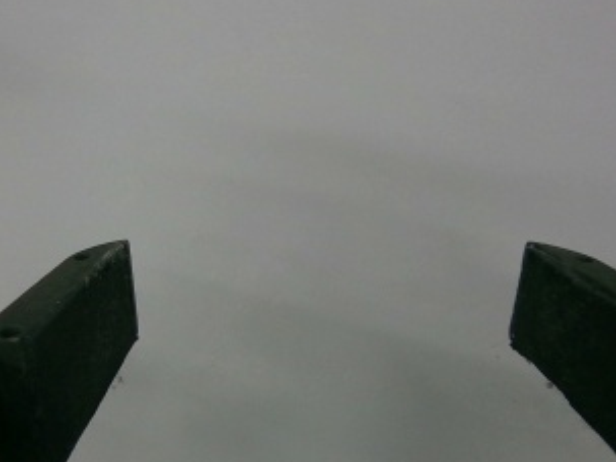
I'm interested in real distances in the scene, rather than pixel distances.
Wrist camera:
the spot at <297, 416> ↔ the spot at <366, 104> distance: 0.121m
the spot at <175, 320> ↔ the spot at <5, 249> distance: 0.064m
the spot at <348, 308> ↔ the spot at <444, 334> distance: 0.028m
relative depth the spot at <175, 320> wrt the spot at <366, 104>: -0.051m
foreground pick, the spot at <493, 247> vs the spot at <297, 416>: The spot at <297, 416>
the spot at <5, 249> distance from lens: 0.138m
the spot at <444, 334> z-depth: 0.129m
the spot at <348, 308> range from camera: 0.132m
